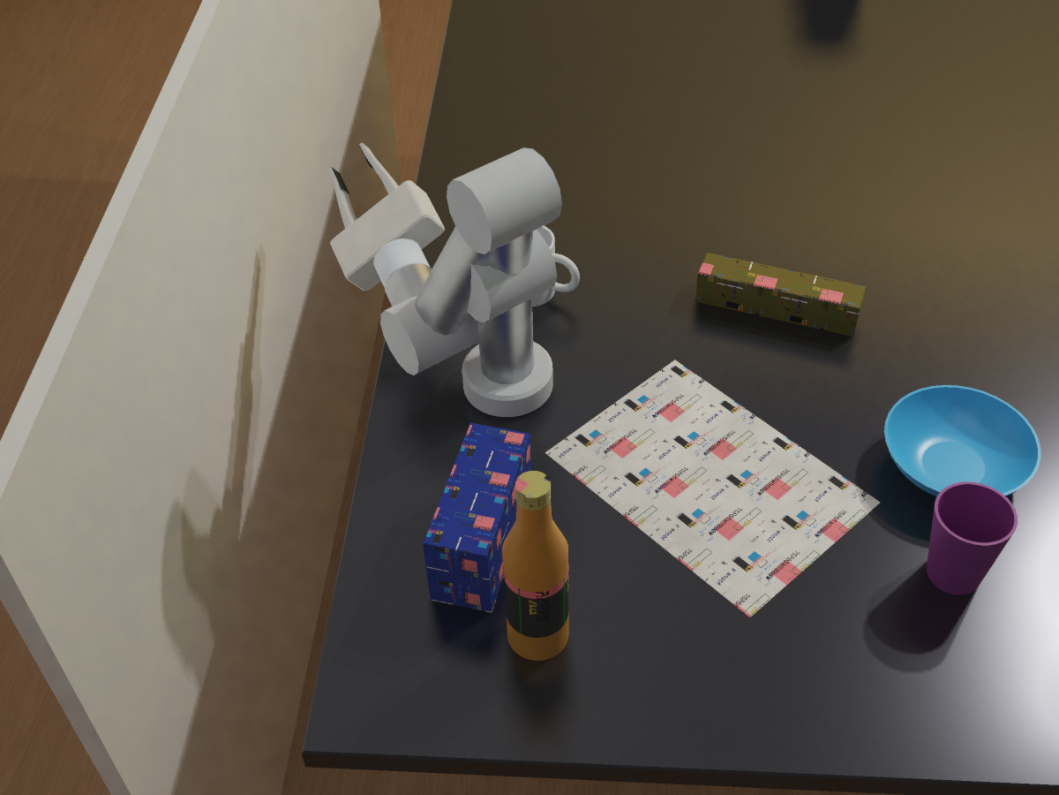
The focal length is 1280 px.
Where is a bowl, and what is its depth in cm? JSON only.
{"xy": [961, 440], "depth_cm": 141.0}
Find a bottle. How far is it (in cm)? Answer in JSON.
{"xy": [536, 573], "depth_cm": 113.4}
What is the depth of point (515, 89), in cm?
191.1
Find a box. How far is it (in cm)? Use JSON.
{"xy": [476, 518], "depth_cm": 123.7}
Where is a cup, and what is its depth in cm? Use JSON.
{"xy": [971, 522], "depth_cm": 127.8}
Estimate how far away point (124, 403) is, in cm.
119.5
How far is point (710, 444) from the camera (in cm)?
142.0
